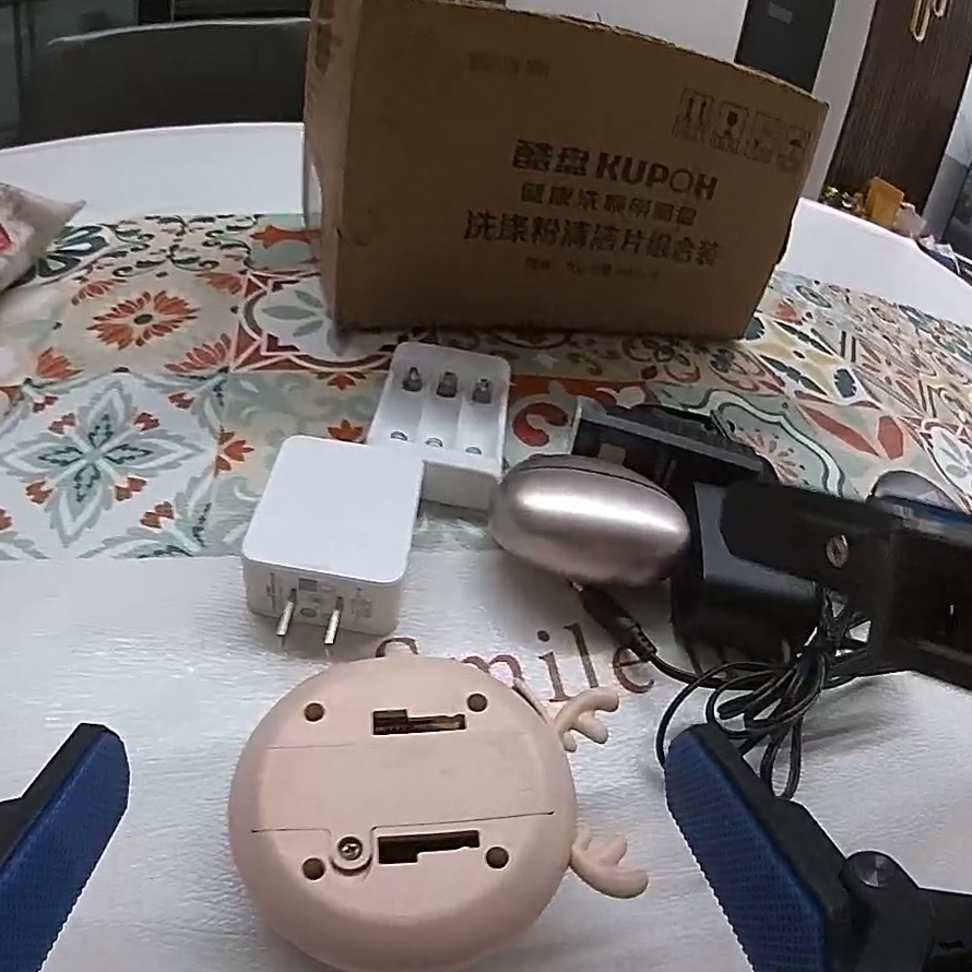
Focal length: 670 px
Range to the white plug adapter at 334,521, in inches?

It's 7.1 inches away.

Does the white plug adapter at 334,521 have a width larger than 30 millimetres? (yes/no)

yes

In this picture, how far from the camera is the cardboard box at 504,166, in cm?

The camera is 23.4 centimetres from the cardboard box at 504,166.

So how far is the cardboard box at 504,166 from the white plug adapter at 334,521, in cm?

Best guess: 16.4 centimetres.

